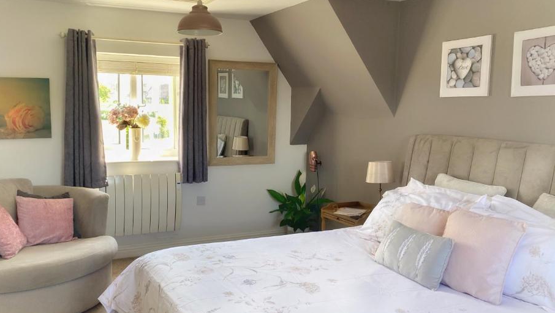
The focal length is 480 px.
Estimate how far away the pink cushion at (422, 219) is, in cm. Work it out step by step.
Edges: (397, 210), (446, 224)
True size ≈ 29.2 cm
Size in the image = √((446 − 397)² + (224 − 210)²) = 51 px
Distance = focal length × true size ÷ size in the image = 480 × 29.2 ÷ 51 = 274.8 cm
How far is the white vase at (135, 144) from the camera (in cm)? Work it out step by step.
Edges: (135, 127), (135, 160)
True size ≈ 32.4 cm
Size in the image = 160 − 127 = 33 px
Distance = focal length × true size ÷ size in the image = 480 × 32.4 ÷ 33 = 471.3 cm
